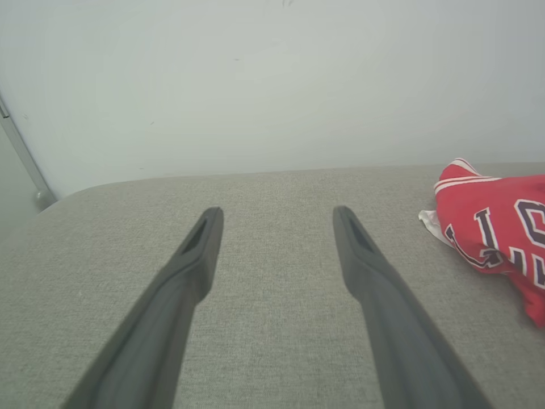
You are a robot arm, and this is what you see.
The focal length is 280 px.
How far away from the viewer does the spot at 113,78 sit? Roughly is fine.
around 59 centimetres

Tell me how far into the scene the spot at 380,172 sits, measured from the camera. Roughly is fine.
around 42 centimetres

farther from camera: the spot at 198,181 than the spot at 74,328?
yes

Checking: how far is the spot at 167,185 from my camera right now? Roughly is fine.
around 45 centimetres

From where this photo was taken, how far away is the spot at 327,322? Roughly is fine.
around 21 centimetres

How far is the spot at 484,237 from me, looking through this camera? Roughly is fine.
around 20 centimetres

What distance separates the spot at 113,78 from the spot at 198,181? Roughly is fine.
around 34 centimetres

